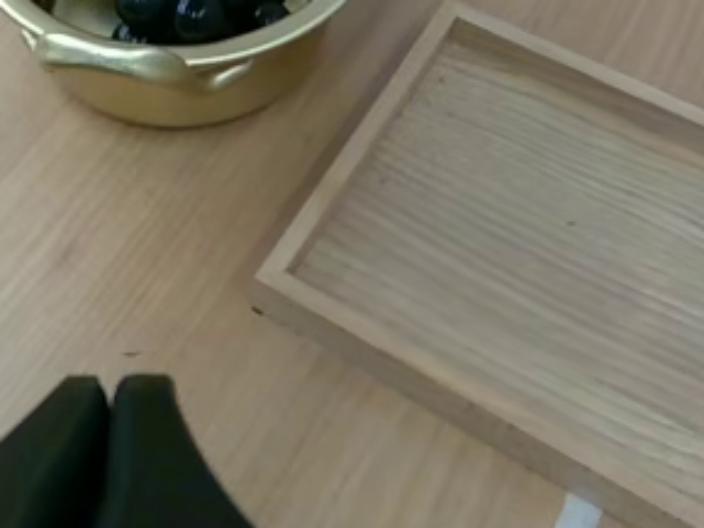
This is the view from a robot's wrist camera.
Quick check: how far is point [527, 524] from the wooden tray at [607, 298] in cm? About 8.9 centimetres
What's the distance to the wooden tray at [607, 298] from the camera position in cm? About 36.7 centimetres
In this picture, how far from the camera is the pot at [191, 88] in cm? About 33.3 centimetres
